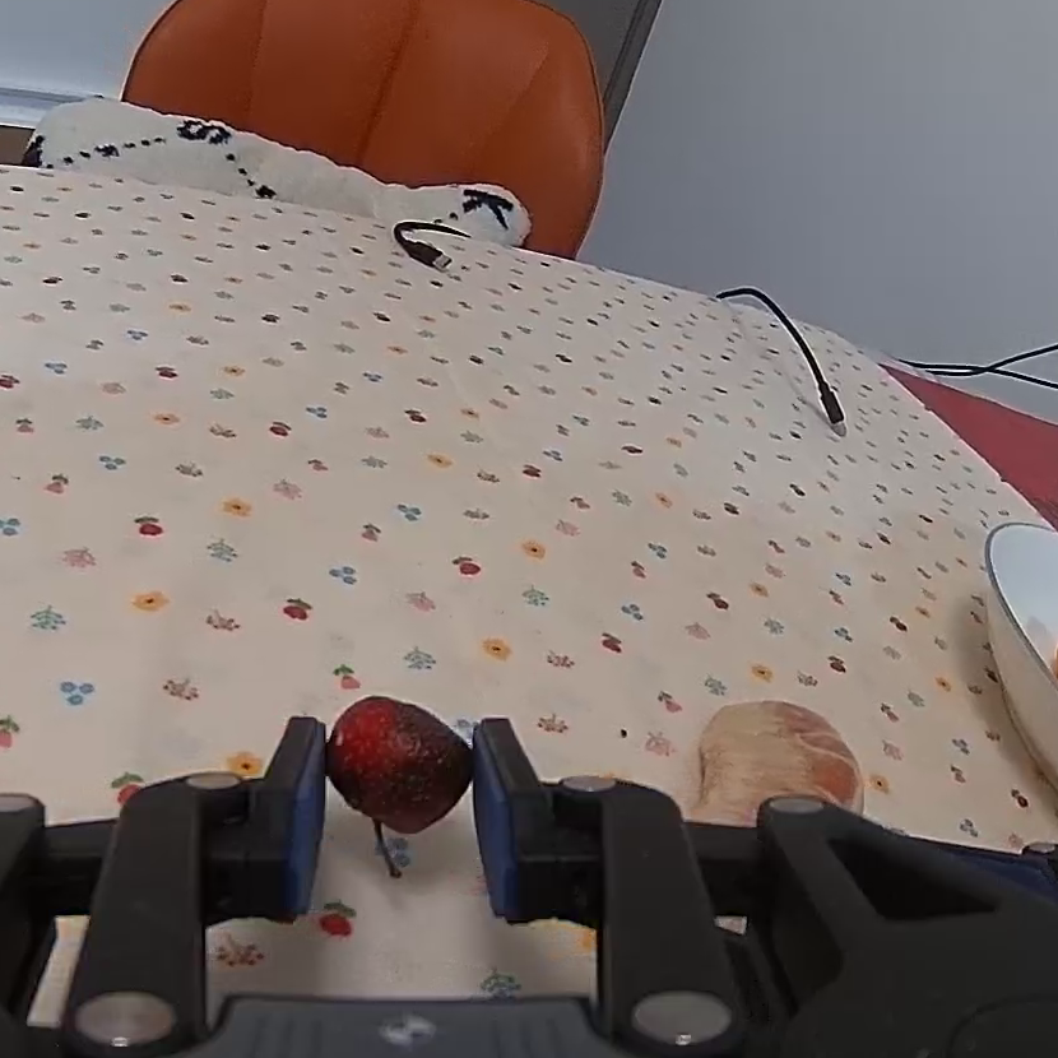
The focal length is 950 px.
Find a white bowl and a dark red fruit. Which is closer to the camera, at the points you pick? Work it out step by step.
White bowl: at (1042, 584), depth ≈ 34.1 cm
Dark red fruit: at (398, 765), depth ≈ 14.7 cm
Depths: 14.7 < 34.1
Closer to the camera: dark red fruit
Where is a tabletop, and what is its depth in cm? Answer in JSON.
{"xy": [162, 456], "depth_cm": 27.1}
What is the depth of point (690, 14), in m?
1.57
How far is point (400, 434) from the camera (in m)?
0.33
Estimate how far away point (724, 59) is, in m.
1.49
